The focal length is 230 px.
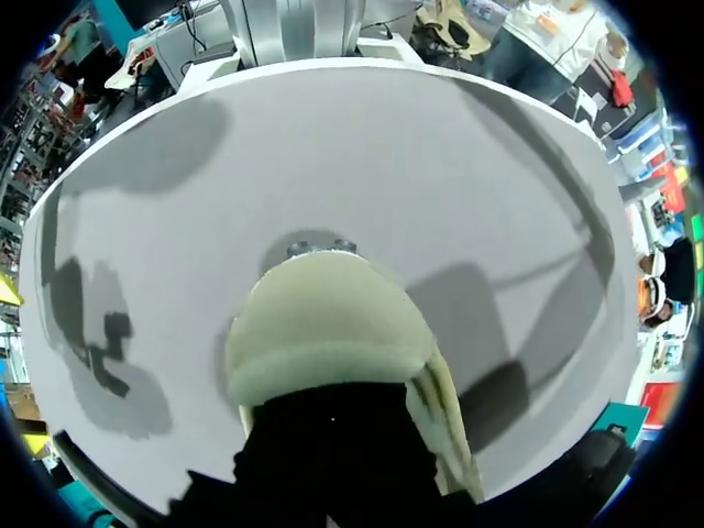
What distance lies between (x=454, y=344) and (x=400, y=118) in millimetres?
208

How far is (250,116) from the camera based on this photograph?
0.595ft

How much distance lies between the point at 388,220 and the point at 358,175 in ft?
0.144

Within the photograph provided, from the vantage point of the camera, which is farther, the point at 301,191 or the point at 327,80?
the point at 327,80

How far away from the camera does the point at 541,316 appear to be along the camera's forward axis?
0.164 metres

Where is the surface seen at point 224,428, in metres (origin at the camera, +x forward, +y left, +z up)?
(0.129, 0.092, -0.128)

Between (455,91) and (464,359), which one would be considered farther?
(455,91)

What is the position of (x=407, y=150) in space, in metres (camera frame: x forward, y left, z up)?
(0.183, -0.056, 0.100)

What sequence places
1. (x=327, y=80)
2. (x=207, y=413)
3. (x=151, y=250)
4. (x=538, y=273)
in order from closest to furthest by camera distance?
1. (x=207, y=413)
2. (x=151, y=250)
3. (x=538, y=273)
4. (x=327, y=80)

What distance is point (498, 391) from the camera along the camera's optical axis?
5.85 inches

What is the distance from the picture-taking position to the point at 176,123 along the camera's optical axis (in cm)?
17.7

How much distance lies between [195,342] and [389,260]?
0.516ft

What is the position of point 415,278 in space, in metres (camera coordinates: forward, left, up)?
(0.161, -0.051, -0.011)

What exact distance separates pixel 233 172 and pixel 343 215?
10.0 cm

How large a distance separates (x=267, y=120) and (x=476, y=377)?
0.955ft

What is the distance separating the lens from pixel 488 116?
208 mm

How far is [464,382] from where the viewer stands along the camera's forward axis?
0.149 m

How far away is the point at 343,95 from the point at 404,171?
0.358ft

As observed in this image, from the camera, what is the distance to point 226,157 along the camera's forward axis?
0.170 m

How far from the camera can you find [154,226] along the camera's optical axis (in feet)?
0.505

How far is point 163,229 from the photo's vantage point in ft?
0.506

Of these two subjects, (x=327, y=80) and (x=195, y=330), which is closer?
(x=195, y=330)

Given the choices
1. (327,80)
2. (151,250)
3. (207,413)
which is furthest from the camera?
(327,80)
